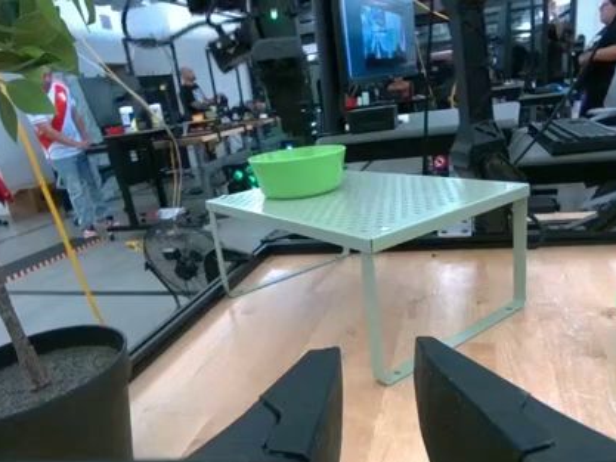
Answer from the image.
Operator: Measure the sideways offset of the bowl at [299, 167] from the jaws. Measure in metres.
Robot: Left by 0.043 m
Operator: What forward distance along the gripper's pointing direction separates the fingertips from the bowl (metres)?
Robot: Around 0.444 m
